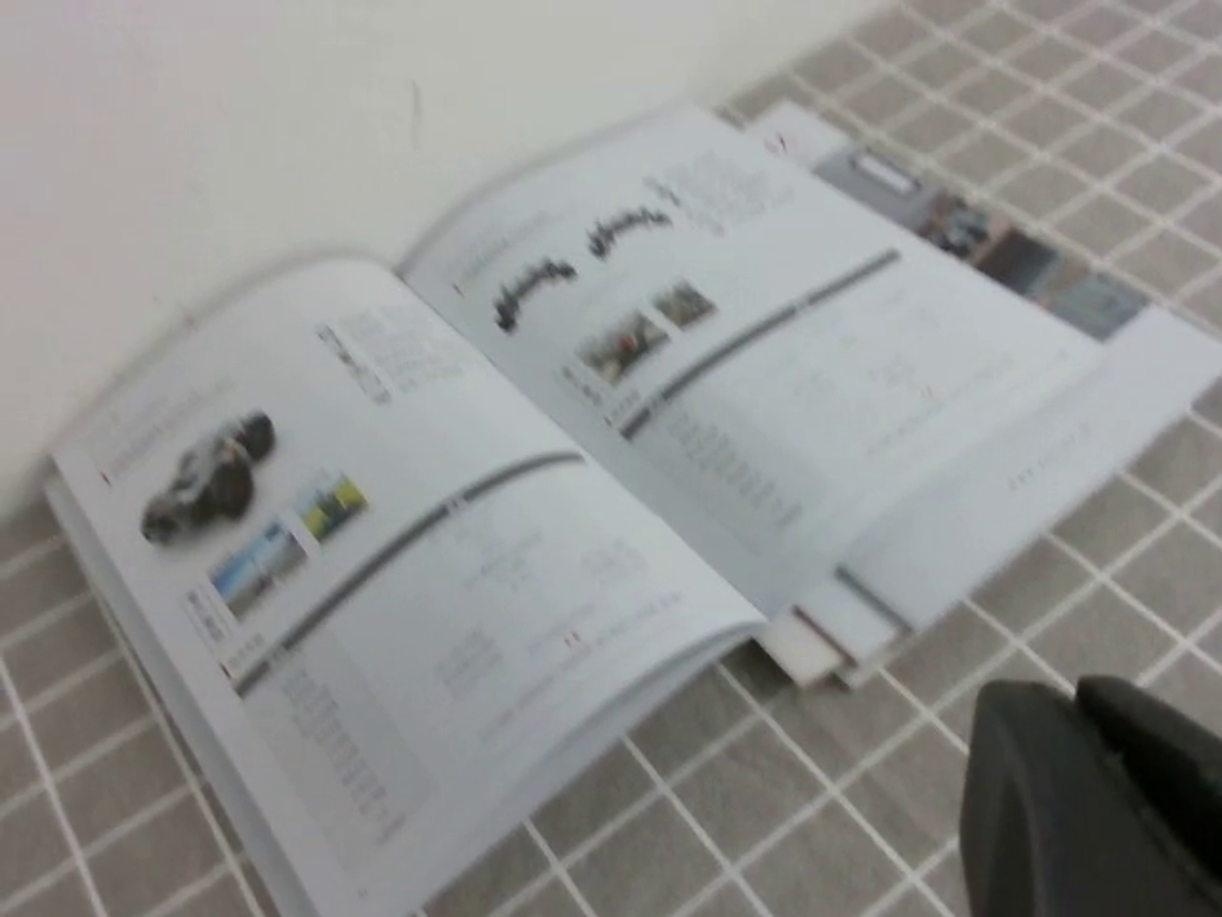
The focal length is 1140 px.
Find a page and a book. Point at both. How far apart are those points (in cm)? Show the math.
Page: pixel (396, 587), depth ≈ 45.6 cm
Book: pixel (413, 524), depth ≈ 47.3 cm
Difference across the image ≈ 2.4 cm
Depth difference = 47.3 - 45.6 = 1.7 cm
Straight-line distance = √(difference across the image² + depth difference²) = √(2.4² + 1.7²) = 2.9 cm
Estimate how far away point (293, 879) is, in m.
0.412
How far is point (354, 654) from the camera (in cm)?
44.4
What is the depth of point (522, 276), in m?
0.565
